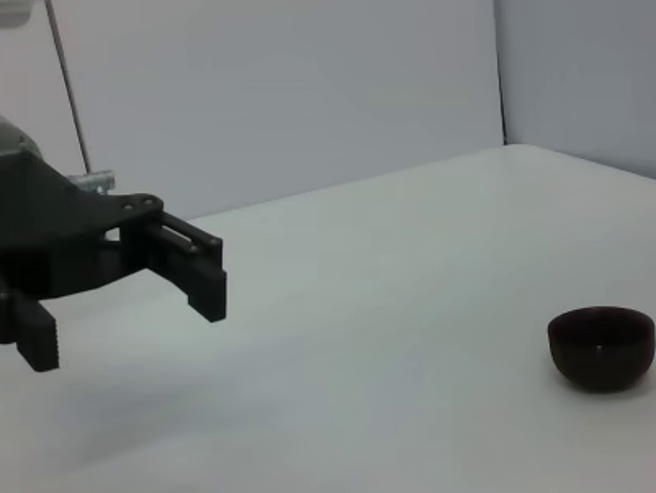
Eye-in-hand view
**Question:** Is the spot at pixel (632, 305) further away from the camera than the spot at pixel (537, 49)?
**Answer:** no

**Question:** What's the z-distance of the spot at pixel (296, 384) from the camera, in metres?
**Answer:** Approximately 0.542 meters.

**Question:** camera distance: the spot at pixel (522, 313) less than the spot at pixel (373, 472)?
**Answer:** no

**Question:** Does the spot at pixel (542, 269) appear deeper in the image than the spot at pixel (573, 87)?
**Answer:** no

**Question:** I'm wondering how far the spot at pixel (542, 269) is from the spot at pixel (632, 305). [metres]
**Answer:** I'd say 0.085 meters.

